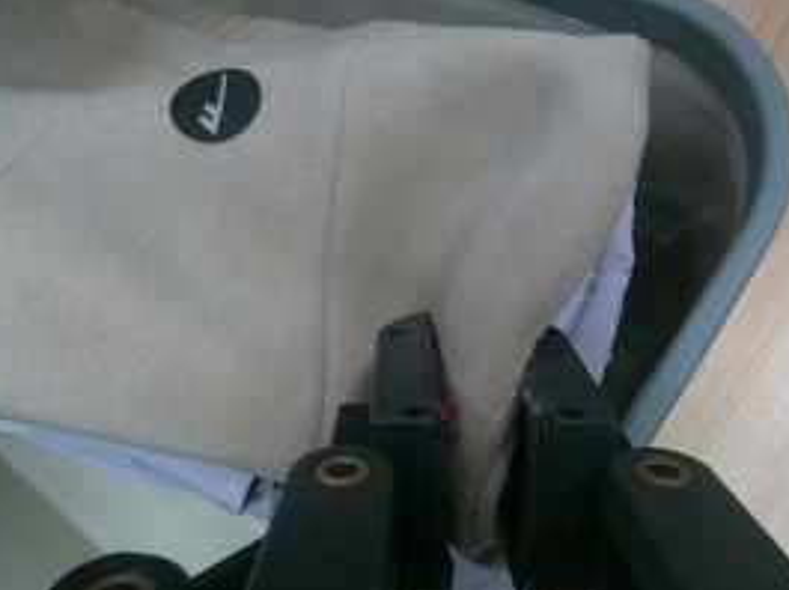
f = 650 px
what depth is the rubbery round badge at ~14.8 cm
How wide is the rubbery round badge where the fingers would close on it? ~2.1 cm
